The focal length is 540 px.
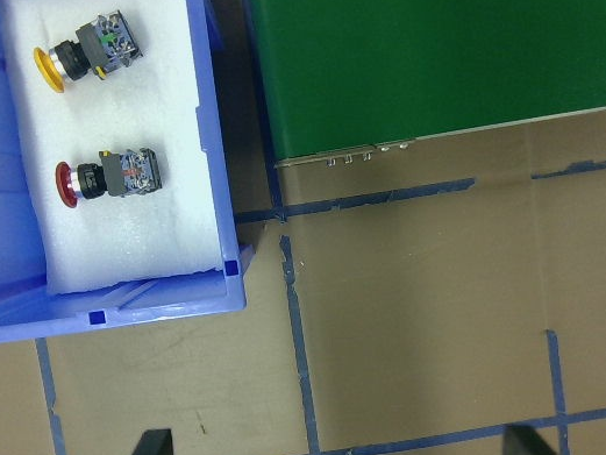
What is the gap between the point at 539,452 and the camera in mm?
127

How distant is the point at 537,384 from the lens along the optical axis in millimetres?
516

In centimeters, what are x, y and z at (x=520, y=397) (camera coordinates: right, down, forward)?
(20.9, 16.3, 51.6)

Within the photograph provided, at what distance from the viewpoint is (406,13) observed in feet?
1.404

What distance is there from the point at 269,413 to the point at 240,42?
34.6 centimetres

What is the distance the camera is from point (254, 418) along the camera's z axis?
19.96 inches

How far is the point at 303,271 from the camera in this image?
503 mm

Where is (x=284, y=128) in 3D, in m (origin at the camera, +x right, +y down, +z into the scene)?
(-0.015, -0.078, 0.426)

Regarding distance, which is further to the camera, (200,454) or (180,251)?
(200,454)

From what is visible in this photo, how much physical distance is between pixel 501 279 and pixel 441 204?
0.303 feet

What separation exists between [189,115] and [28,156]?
14.1cm

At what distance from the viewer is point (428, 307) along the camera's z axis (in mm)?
509

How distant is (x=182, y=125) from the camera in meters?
0.462

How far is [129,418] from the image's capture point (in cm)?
50.2

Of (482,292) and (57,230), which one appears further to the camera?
(482,292)

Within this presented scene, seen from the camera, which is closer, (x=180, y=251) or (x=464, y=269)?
(x=180, y=251)

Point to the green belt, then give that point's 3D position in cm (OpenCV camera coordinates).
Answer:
[440, 48], at (10.8, -14.1, 43.0)

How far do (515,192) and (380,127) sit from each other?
16.4 centimetres
